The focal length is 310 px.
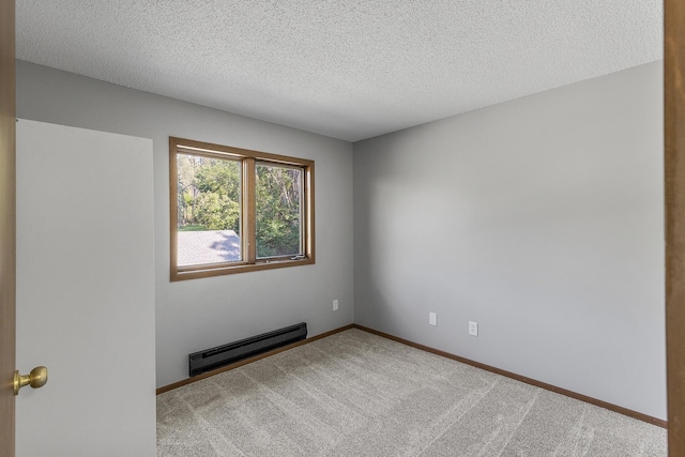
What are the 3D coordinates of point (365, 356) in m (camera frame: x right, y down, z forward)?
(0.22, 1.25, 3.04)

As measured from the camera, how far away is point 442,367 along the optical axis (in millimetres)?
2801

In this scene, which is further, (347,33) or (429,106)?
(429,106)

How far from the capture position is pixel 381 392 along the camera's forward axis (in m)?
2.39

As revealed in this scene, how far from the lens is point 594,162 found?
7.23ft

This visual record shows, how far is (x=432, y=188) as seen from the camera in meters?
3.13

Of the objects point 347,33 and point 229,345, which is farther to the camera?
point 229,345

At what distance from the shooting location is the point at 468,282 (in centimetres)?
288

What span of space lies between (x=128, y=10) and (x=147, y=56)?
0.41 meters

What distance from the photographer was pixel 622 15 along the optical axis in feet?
5.08

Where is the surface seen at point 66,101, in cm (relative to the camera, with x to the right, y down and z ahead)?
(-181, -84, 206)

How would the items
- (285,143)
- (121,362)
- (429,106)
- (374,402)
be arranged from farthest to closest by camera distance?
(285,143)
(429,106)
(374,402)
(121,362)

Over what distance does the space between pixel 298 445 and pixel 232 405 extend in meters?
0.66

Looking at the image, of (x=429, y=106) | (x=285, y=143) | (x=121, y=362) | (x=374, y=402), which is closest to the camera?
(x=121, y=362)

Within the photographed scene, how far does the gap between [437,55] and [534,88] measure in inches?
38.8

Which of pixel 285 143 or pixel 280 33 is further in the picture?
pixel 285 143

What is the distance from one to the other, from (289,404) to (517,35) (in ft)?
8.97

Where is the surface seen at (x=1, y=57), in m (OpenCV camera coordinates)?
(-0.65, -0.32, 0.59)

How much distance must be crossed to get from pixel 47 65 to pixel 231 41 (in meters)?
1.27

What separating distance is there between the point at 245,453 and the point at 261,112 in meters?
2.58

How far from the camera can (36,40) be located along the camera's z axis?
1.73 metres

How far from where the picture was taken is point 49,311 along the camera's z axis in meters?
1.24

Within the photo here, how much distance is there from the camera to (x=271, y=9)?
152 cm
